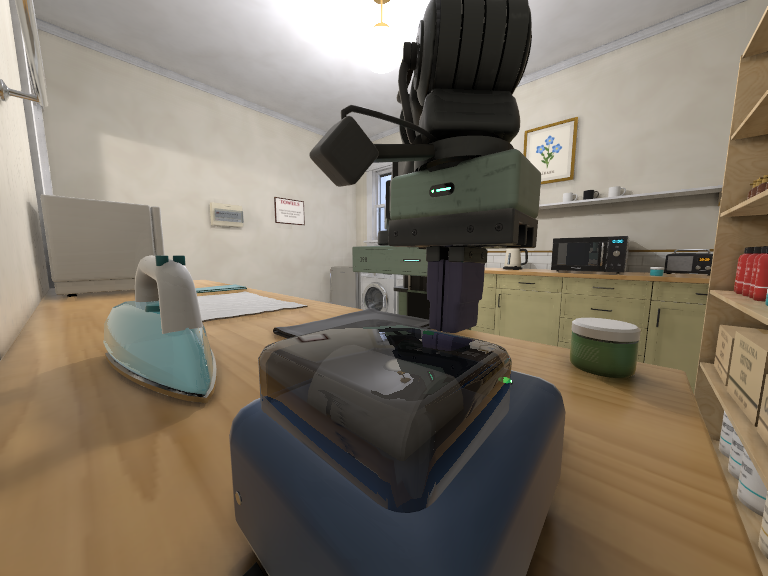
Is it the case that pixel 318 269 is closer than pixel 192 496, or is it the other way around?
pixel 192 496

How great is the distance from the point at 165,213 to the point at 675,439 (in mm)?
3637

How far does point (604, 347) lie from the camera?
33.5 cm

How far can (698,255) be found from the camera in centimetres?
202.0

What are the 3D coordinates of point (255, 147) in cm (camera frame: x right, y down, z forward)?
(-155.2, -169.6, 338.8)

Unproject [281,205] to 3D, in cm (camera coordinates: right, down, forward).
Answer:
(-134.1, -107.9, 367.1)

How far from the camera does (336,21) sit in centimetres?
214.8

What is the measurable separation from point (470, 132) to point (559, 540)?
0.23m

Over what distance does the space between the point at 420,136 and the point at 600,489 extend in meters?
0.26

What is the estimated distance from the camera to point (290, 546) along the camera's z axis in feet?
0.32

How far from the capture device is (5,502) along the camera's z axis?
16.8 cm

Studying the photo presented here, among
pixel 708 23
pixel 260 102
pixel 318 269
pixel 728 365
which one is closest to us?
pixel 728 365

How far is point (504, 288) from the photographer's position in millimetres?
2809

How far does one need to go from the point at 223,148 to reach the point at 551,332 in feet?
12.57

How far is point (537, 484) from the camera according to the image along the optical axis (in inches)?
4.49

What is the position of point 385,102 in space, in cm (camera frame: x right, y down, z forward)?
(1.8, -217.6, 329.1)

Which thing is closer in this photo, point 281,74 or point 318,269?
point 281,74

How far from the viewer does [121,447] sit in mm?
215

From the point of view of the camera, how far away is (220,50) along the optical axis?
2.45m

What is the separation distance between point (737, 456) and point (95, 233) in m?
2.61

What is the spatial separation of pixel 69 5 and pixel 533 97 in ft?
12.55

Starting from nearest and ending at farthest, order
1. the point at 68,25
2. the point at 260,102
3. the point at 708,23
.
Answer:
1. the point at 708,23
2. the point at 68,25
3. the point at 260,102

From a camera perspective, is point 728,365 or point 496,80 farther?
point 728,365
